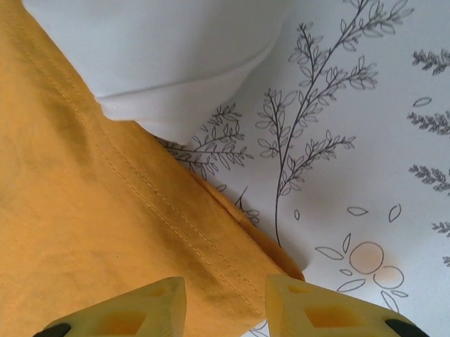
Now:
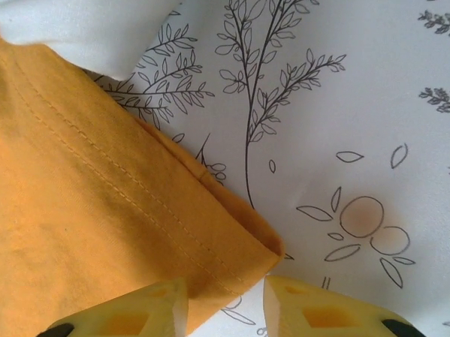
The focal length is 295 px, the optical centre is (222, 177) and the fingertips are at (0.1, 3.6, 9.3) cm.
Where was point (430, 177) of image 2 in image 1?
[418, 230]
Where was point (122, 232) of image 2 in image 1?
[174, 262]
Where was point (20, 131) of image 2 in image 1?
[97, 178]
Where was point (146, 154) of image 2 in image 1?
[196, 200]
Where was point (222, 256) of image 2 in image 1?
[252, 281]
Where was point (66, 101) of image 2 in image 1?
[138, 157]
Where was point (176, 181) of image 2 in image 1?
[220, 223]
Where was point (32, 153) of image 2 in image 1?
[105, 195]
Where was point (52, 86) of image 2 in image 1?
[128, 145]
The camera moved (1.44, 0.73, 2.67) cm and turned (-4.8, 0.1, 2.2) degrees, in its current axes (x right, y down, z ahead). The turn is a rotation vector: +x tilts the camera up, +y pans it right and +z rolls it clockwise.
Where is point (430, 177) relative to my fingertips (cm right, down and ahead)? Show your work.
Same point in image 1: (418, 230)
Lens distortion: small
Without the rotation = (418, 230) rotated by (4.8, -0.1, -2.2) degrees = (417, 197)
Shift in y = 197 - 177 = 20 px
Pixels from centre = 197 - 177 = 20 px
Depth = (focal length * move down - pixels from centre * move ahead) / shift = (295 * 0.73 - 20 * 2.67) / 20 = (215.35 - 53.4) / 20 = 161.95 / 20 = 8.1 cm
Right of the camera = (x - centre x) * depth / focal length = (430 - 222) * 8.1 / 295 = 5.7 cm
Down from the camera = (y - centre y) * depth / focal length = (177 - 177) * 8.1 / 295 = 0.0 cm
Offset = (right, down, depth) - fingertips = (5.7, 0.0, 8.1) - (0.1, 3.6, 9.3) = (5.6, -3.6, -1.2) cm
Would closing now pinch that exact spot? no
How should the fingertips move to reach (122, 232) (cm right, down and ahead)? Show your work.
Same point in image 1: (174, 262)
Lens distortion: small
Without the rotation = (174, 262) rotated by (4.8, -0.1, -2.2) degrees = (177, 238)
Shift in x = 177 - 122 = 55 px
Pixels from centre = 177 - 222 = -45 px
Depth = (focal length * move right - pixels from centre * move ahead) / shift = (295 * 1.44 - (-45) * 2.67) / 55 = (424.8 - (-120.15)) / 55 = 544.95 / 55 = 9.9 cm
Right of the camera = (x - centre x) * depth / focal length = (122 - 222) * 9.9 / 295 = -3.4 cm
Down from the camera = (y - centre y) * depth / focal length = (232 - 177) * 9.9 / 295 = 1.8 cm
Offset = (right, down, depth) - fingertips = (-3.4, 1.8, 9.9) - (0.1, 3.6, 9.3) = (-3.5, -1.8, 0.6) cm
Would closing now pinch that exact spot? maybe
